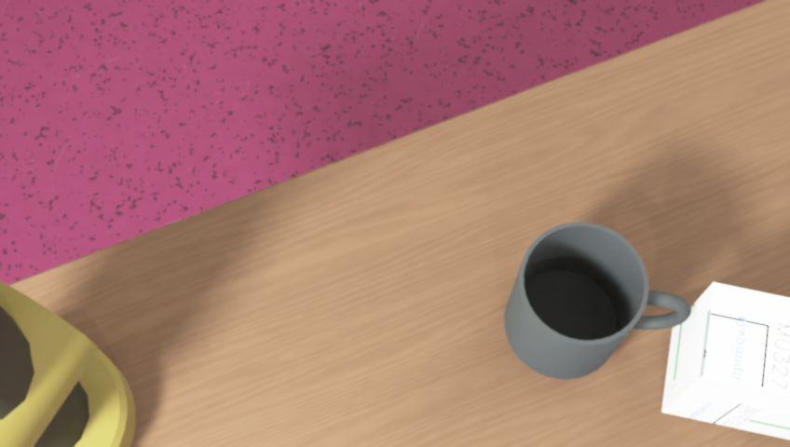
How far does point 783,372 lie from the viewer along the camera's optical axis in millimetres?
656

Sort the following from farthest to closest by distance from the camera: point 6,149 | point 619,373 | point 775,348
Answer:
point 6,149 > point 619,373 > point 775,348

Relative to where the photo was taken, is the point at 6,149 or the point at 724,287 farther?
the point at 6,149

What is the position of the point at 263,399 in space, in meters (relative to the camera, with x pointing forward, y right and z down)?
(0.752, -0.092, 0.123)

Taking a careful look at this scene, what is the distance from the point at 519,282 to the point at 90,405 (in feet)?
0.963

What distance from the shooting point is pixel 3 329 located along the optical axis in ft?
1.746

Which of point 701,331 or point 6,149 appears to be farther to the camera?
point 6,149

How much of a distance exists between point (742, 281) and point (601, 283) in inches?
4.19

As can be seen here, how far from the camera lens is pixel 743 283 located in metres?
0.788

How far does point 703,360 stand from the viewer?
2.166 feet

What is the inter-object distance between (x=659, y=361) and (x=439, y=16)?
115.1 centimetres

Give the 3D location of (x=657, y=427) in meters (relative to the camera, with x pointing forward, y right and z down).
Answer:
(0.748, 0.181, 0.142)

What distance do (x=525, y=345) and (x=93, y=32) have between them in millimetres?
1288

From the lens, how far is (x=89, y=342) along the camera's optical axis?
2.030 ft

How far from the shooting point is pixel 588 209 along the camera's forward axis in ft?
2.650

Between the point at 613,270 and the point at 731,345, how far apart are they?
4.20 inches

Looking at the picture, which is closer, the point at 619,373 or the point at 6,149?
the point at 619,373

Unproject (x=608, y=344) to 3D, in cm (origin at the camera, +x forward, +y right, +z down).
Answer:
(68.3, 13.5, 7.6)

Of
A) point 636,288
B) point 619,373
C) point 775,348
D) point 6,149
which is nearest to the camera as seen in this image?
point 775,348

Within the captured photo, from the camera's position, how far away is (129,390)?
0.744 m

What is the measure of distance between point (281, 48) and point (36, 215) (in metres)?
0.476

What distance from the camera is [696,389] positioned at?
0.684 metres

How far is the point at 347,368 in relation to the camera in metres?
0.761
